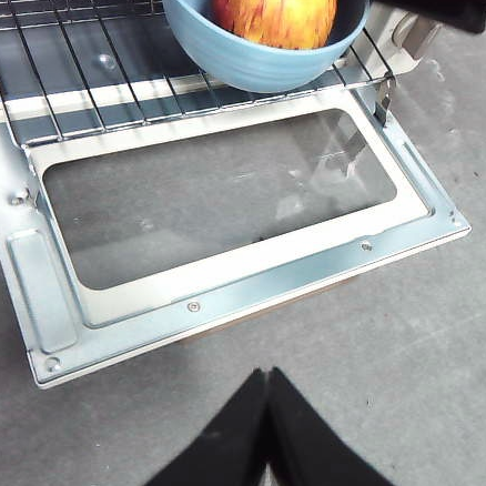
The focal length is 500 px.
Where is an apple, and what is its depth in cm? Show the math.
Pixel: (275, 20)
Endpoints: (215, 21), (333, 21)
Size in pixels = 333 - 215 = 118 px
Real size ≈ 6.7 cm
Distance = focal length · real size / size in pixels = 500 · 6.7 / 118 = 28.4 cm
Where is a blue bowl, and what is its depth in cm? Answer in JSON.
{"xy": [249, 66], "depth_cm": 26.9}
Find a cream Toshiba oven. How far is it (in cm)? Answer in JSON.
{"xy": [164, 203], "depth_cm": 36.0}
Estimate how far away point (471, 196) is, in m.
0.437
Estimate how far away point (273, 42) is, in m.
0.280
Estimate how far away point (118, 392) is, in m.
0.293
